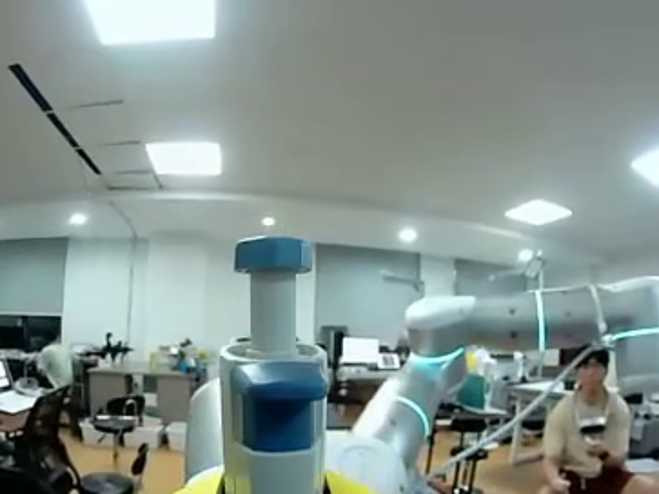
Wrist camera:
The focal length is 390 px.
Please determine whether point 124,191 is closer to the camera than point 365,48. Answer yes or no.

no

Point 62,266 or point 467,387: which one is farther away from the camera?

point 62,266

how far away is point 436,207 from the camera in this shot
(Unit: meters)

4.32

what depth is point 483,456 at
(Unit: meters)

2.44

